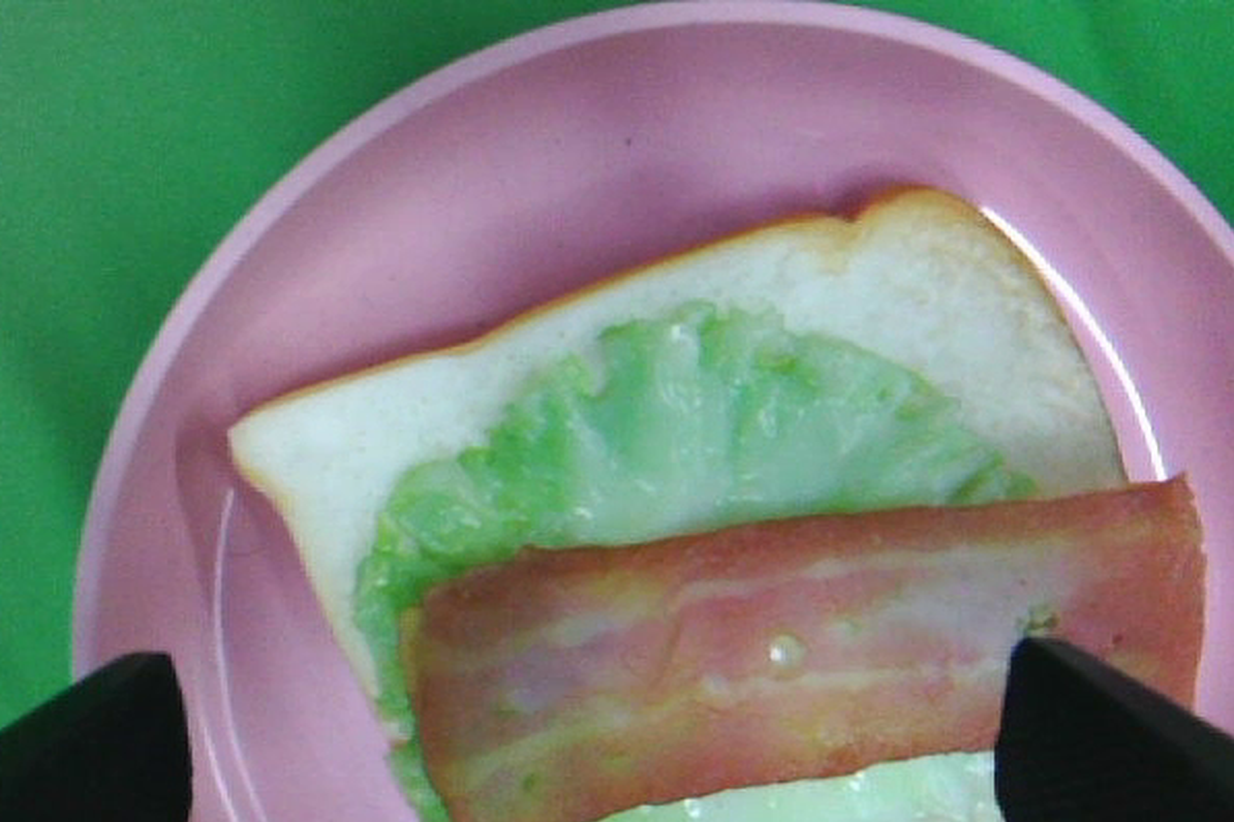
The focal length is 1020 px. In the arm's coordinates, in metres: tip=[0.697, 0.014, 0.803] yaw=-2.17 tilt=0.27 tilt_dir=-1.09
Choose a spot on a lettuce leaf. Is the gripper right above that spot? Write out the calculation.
Lettuce leaf: at (701, 418)
Spot straight below the gripper: (557, 623)
Error right in the image ≈ 0.024 m
Error up in the image ≈ 0.032 m
Image right, in the arm's axes = (cos(yaw), sin(yaw)) = (cos(-2.17), sin(-2.17)) = (-0.564, -0.826)
Image up, in the arm's axes = (-sin(yaw), cos(yaw)) = (0.826, -0.564)
Move = error right × image right + error up × image up = 0.024 × (-0.564, -0.826) + 0.032 × (0.826, -0.564) = (0.013, -0.038) m
New position = tip + move = (0.697, 0.014) + (0.013, -0.038) = (0.710, -0.024) m
Length of the move = √(0.013² + (-0.038)²) = 0.040 m
Lined up (within 0.02 m)? 0.040 ≥ 0.02, so no
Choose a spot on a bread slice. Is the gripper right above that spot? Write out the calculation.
Bread slice: at (916, 279)
Spot straight below the gripper: (557, 623)
Error right in the image ≈ 0.060 m
Error up in the image ≈ 0.054 m
Image right, in the arm's axes = (cos(yaw), sin(yaw)) = (cos(-2.17), sin(-2.17)) = (-0.564, -0.826)
Image up, in the arm's axes = (-sin(yaw), cos(yaw)) = (0.826, -0.564)
Move = error right × image right + error up × image up = 0.060 × (-0.564, -0.826) + 0.054 × (0.826, -0.564) = (0.011, -0.080) m
New position = tip + move = (0.697, 0.014) + (0.011, -0.080) = (0.708, -0.066) m
Length of the move = √(0.011² + (-0.080)²) = 0.081 m
Lined up (within 0.02 m)? 0.081 ≥ 0.02, so no
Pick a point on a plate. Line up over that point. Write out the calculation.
Plate: at (612, 139)
Spot straight below the gripper: (557, 623)
Error right in the image ≈ 0.012 m
Error up in the image ≈ 0.077 m
Image right, in the arm's axes = (cos(yaw), sin(yaw)) = (cos(-2.17), sin(-2.17)) = (-0.564, -0.826)
Image up, in the arm's axes = (-sin(yaw), cos(yaw)) = (0.826, -0.564)
Move = error right × image right + error up × image up = 0.012 × (-0.564, -0.826) + 0.077 × (0.826, -0.564) = (0.057, -0.053) m
New position = tip + move = (0.697, 0.014) + (0.057, -0.053) = (0.754, -0.039) m
Length of the move = √(0.057² + (-0.053)²) = 0.078 m
Lined up before the move (within 0.02 m)? 0.078 ≥ 0.02, so no
